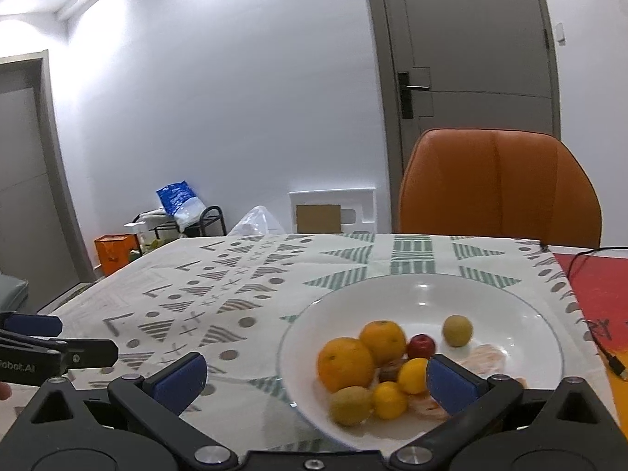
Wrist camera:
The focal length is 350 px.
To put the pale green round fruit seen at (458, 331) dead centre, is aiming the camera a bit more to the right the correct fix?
yes

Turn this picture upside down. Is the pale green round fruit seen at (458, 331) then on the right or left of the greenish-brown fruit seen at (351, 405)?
left

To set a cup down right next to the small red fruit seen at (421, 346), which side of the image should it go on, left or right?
right

